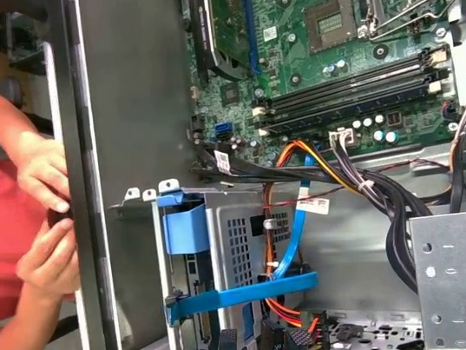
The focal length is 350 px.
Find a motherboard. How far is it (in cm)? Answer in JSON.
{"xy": [357, 71], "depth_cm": 29.2}
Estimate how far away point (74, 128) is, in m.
0.24
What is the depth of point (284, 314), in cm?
24.7
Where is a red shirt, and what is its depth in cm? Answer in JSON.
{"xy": [3, 219], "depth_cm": 63.8}
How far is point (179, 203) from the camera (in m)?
0.21
